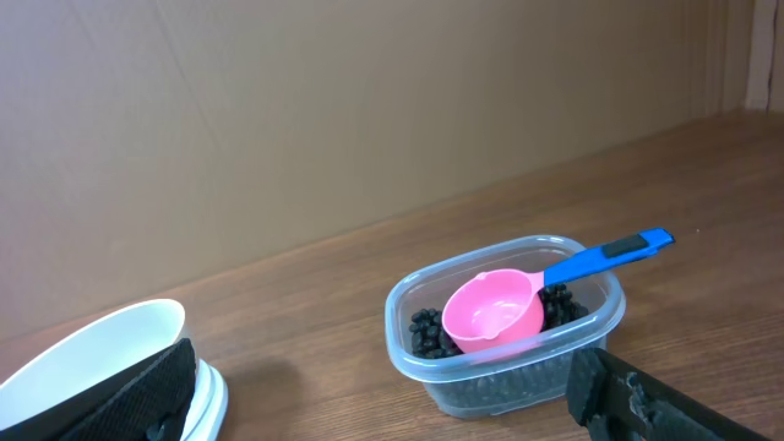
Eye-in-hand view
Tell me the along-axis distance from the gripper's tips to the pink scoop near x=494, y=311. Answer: About 17.9 centimetres.
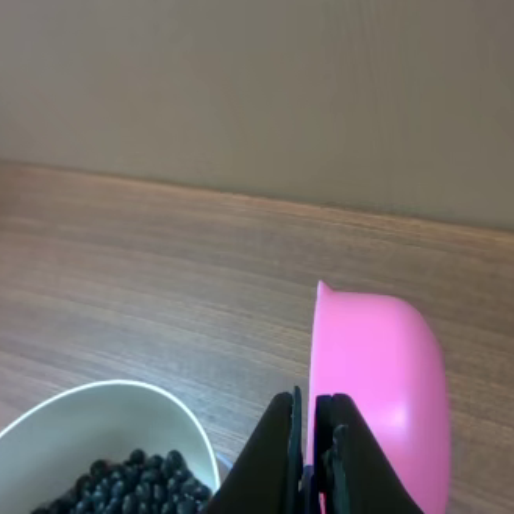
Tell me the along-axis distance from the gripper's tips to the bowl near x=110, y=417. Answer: About 16.1 centimetres.
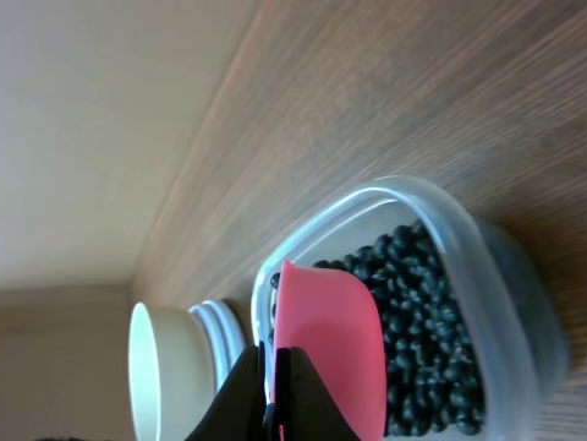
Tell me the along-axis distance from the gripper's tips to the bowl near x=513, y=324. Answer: About 2.2 centimetres.
